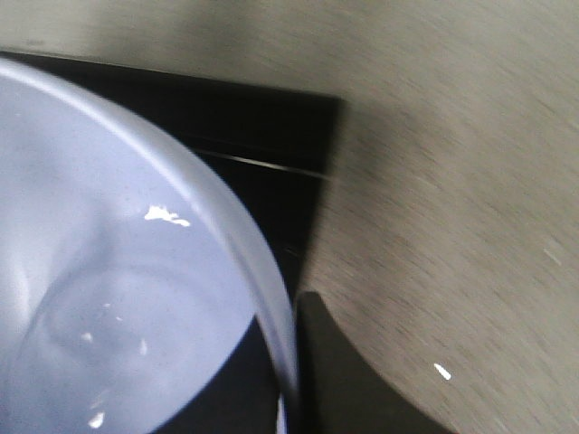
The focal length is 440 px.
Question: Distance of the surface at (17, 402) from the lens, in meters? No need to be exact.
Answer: It's 0.15 m away.

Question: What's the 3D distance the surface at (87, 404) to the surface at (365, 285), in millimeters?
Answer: ~207 mm

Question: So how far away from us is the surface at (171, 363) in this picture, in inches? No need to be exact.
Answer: 6 in or so.

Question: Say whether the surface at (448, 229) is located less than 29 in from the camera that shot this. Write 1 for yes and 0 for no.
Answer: 1

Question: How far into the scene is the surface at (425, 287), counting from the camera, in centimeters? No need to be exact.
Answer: That's 30 cm.

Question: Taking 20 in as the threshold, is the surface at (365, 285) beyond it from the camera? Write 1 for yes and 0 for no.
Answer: 0

